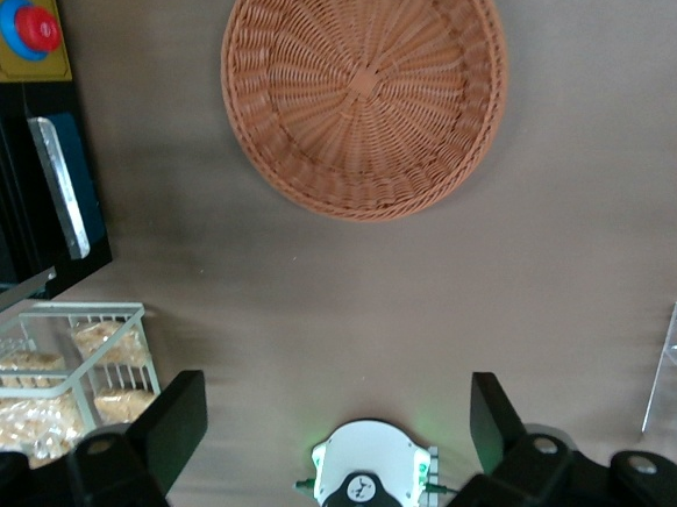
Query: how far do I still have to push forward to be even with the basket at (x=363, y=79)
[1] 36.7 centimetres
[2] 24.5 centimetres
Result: 1
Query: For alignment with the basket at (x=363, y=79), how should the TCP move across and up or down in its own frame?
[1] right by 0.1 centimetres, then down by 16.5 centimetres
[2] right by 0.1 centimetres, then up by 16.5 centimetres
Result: 2
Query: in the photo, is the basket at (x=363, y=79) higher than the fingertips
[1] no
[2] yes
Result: 2
